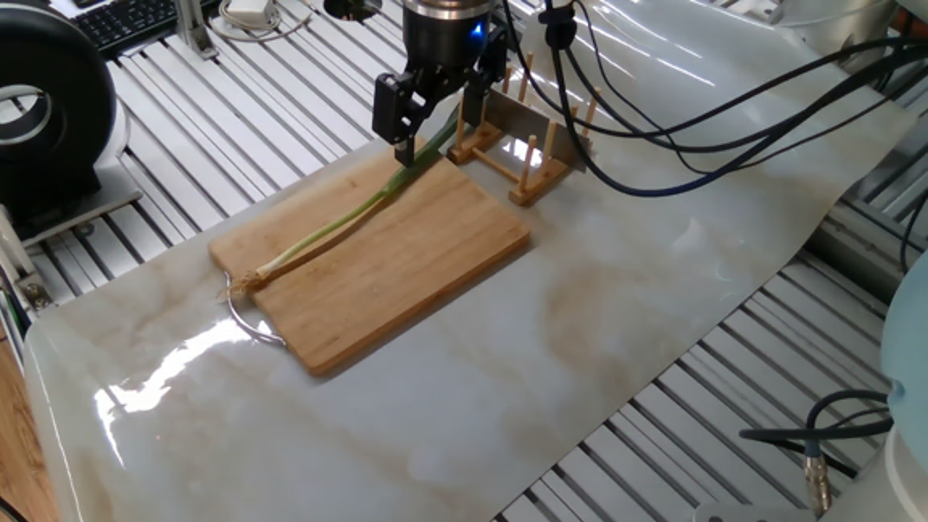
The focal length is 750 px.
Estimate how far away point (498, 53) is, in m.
0.701
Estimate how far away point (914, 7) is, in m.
0.361
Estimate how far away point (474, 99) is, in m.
0.735
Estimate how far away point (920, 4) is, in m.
0.353
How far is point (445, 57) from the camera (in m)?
0.625
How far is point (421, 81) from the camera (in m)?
0.650
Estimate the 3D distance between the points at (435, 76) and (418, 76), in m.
0.021
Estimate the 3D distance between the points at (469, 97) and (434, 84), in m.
0.087
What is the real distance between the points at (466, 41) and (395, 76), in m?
0.068
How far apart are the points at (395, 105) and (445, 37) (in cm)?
7.1
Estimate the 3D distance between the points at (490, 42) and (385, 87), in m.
0.124
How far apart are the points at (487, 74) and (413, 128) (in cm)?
10.5
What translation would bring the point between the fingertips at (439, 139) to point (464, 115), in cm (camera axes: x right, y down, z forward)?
2.7, -2.8, 1.6
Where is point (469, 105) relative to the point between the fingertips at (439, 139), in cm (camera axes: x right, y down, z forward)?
3.1, -3.4, 0.2
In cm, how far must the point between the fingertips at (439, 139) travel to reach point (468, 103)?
4.6
